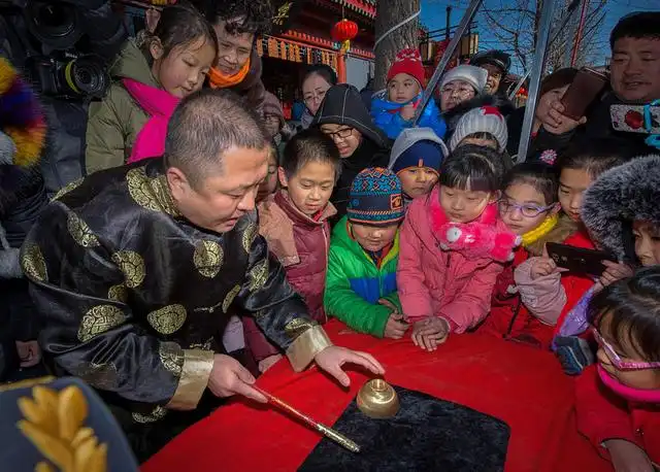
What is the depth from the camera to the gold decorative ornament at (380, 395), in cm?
109.5
